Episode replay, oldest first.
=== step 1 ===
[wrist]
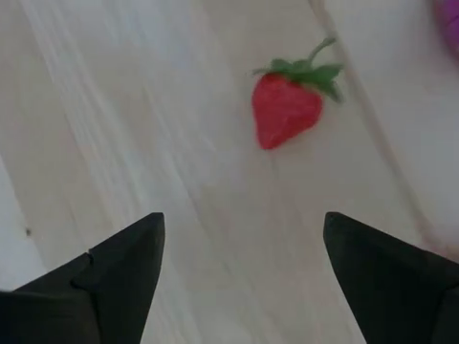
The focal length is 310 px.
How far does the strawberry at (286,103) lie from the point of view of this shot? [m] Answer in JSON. {"result_m": 0.148}
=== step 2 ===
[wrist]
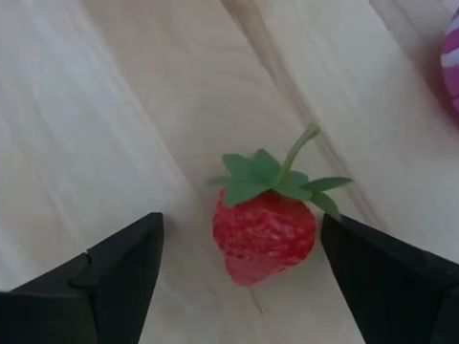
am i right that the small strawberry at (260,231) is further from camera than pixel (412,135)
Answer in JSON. {"result": false}
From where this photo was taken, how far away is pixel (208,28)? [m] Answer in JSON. {"result_m": 0.115}
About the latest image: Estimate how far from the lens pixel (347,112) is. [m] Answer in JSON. {"result_m": 0.112}
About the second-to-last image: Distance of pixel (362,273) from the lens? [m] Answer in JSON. {"result_m": 0.084}
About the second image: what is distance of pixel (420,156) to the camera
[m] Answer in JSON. {"result_m": 0.111}
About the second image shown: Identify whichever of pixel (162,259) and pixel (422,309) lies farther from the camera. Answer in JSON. {"result": "pixel (162,259)"}
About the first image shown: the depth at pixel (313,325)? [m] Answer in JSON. {"result_m": 0.156}
